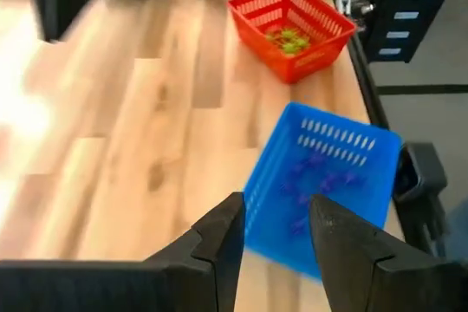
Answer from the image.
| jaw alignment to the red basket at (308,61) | Right 6.0 cm / up 5.0 cm |
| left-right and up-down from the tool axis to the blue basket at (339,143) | Right 8.0 cm / down 3.1 cm |
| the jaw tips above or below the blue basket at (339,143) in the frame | Below |
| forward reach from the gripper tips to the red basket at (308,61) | 28.7 cm |
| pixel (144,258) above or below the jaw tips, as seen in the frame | Below |
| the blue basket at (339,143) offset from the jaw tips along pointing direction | 19.0 cm |
